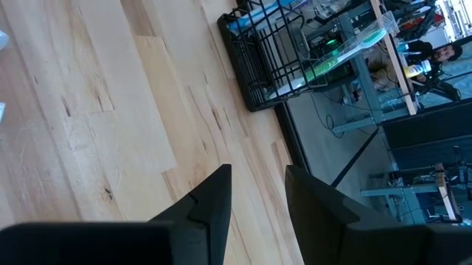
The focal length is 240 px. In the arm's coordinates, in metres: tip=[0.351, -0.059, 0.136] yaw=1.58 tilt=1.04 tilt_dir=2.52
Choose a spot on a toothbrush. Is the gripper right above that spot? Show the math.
Toothbrush: at (335, 61)
Where the gripper would land: (124, 203)
Gap right in the picture ≈ 0.207 m
Gap up in the picture ≈ 0.203 m
Picture right, in the arm's axes = (cos(yaw), sin(yaw)) = (cos(1.58), sin(1.58)) = (-0.009, 1.000)
Picture up, in the arm's axes = (-sin(yaw), cos(yaw)) = (-1.000, -0.009)
Move = gap right × picture right + gap up × picture up = 0.207 × (-0.009, 1.000) + 0.203 × (-1.000, -0.009) = (-0.205, 0.205) m
Target = tip + move = (0.351, -0.059) + (-0.205, 0.205) = (0.146, 0.146) m
Distance to move = √((-0.205)² + 0.205²) = 0.290 m
Lined up (within 0.02 m)? 0.290 ≥ 0.02, so no
